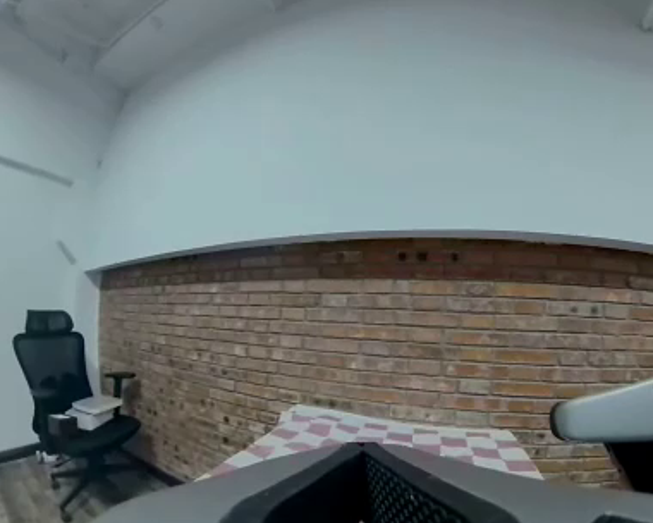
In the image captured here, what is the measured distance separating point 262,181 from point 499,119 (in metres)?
0.949

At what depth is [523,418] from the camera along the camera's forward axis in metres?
0.653

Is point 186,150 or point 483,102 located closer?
point 483,102

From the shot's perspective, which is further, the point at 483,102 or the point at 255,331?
the point at 255,331

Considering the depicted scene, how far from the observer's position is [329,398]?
0.948 metres

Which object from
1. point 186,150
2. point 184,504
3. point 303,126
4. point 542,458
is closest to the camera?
point 184,504

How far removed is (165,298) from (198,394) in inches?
23.67

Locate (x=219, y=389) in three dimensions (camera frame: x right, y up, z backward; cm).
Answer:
(-55.7, -62.0, -116.8)

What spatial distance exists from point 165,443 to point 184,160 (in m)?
1.688

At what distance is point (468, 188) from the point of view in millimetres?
786

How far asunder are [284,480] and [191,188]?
148.5 cm

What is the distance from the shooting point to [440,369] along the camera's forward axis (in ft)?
2.671

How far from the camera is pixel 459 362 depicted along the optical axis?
795 mm

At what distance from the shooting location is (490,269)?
2.718 feet

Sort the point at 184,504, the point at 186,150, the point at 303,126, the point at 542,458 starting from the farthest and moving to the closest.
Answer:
the point at 186,150 → the point at 303,126 → the point at 542,458 → the point at 184,504

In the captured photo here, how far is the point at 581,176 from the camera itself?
0.643 m

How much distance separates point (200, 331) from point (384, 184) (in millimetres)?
1130

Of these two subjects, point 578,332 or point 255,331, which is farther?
point 255,331

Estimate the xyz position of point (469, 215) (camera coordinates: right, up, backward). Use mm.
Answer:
(451, 160, -766)

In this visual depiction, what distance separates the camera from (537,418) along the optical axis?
63.2 cm

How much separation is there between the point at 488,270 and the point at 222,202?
114.9 cm

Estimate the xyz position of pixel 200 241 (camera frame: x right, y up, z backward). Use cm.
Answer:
(-59.0, 10.5, -119.4)

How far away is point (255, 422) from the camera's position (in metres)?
1.055
